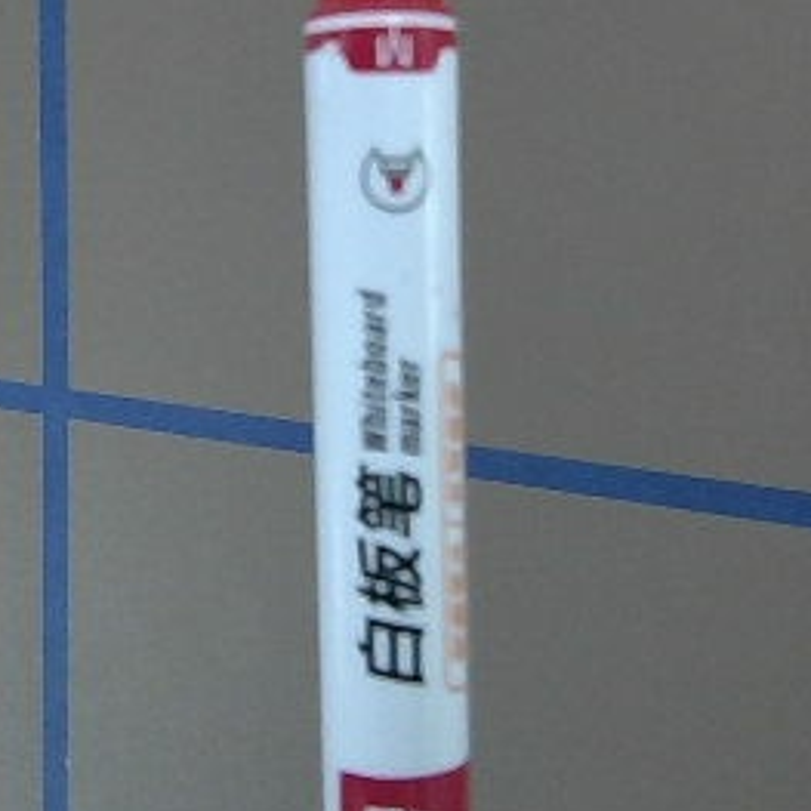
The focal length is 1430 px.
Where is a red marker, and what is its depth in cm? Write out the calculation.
Position in the image: (380, 516)
Edge pixels: (315, 470), (463, 468)
Apparent size = √((463 − 315)² + (470 − 468)²) = 148 px
Actual size ≈ 1.4 cm
Distance from the camera = focal length × actual size ÷ apparent size = 1430 × 1.4 ÷ 148 = 13.5 cm
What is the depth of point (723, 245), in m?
0.387
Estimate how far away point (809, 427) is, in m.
0.385
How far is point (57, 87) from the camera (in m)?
0.458
